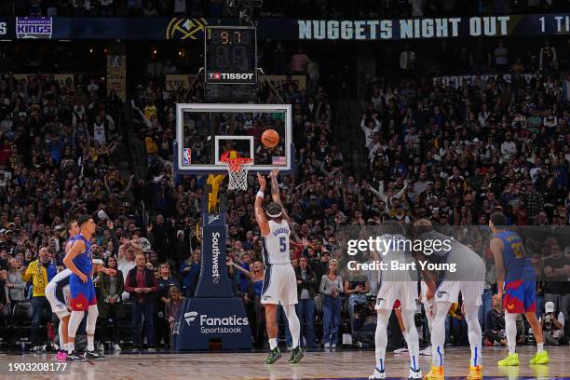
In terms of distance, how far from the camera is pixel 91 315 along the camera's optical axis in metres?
17.7

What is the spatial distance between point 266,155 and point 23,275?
513 cm

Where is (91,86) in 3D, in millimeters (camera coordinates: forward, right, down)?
(30906, -5412, -2908)

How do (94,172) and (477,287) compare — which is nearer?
(477,287)

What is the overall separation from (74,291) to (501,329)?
8.34 metres

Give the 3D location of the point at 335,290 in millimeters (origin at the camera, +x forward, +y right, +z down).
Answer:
(20594, 947, 1868)

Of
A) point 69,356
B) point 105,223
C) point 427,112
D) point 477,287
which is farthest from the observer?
point 427,112

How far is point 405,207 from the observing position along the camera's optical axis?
1017 inches

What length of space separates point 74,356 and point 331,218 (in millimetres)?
9493

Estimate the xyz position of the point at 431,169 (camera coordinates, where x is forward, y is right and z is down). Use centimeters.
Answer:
(2761, 367, -50)

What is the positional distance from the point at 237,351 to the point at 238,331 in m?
0.35

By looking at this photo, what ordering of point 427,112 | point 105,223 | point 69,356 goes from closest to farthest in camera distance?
1. point 69,356
2. point 105,223
3. point 427,112

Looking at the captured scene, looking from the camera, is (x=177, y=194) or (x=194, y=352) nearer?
(x=194, y=352)

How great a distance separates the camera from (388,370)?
614 inches

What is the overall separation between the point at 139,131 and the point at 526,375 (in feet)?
58.4

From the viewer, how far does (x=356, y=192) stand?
87.9 feet

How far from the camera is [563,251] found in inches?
861

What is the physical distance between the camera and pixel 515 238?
52.6 feet

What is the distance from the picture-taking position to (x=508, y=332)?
16109mm

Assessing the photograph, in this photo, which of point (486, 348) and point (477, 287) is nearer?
point (477, 287)

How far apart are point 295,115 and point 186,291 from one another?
9.84 m

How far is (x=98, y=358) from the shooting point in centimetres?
1780

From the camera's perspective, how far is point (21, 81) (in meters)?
30.2
